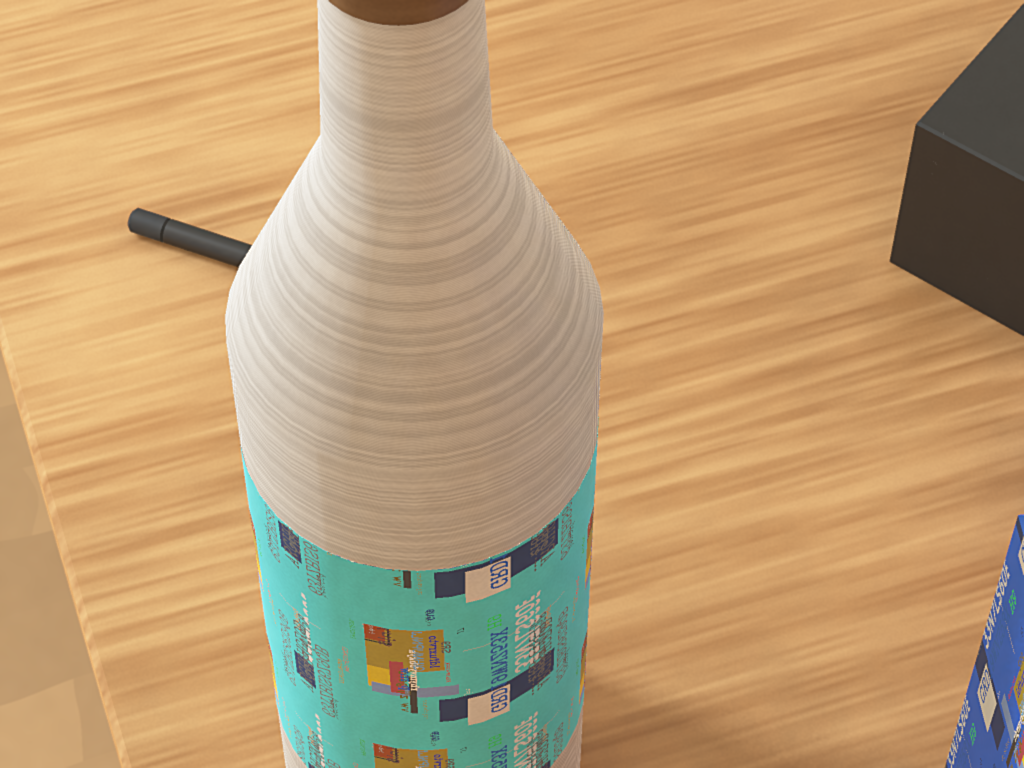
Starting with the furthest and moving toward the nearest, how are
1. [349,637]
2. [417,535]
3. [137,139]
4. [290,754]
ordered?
[137,139] → [290,754] → [349,637] → [417,535]

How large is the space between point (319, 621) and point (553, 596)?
51mm

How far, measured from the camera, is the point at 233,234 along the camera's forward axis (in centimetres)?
77.6

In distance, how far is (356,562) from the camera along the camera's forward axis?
53.1 centimetres

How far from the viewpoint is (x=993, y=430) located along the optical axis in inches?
28.94

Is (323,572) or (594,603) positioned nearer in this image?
(323,572)

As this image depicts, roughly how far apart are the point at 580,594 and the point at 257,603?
145 mm

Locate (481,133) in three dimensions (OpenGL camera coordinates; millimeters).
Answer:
(-5, 45, -469)

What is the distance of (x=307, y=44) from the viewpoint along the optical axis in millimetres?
823

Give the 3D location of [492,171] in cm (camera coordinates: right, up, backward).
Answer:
(-0.4, 3.9, -48.0)

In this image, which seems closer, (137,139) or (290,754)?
(290,754)

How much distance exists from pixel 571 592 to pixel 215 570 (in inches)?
6.44

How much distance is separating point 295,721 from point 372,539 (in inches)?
4.15

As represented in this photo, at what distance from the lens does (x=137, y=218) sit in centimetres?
77.0

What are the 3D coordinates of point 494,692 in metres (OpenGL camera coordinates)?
(-0.004, -0.068, -0.577)

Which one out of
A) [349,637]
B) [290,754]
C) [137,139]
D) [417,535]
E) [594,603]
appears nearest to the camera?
[417,535]

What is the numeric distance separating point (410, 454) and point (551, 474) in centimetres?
3.7

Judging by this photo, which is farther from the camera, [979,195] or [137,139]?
[137,139]

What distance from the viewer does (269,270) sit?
501 mm

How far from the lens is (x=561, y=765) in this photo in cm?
63.5

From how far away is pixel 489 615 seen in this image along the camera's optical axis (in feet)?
1.80

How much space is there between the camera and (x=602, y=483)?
2.375 feet

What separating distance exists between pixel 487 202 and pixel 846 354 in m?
0.29
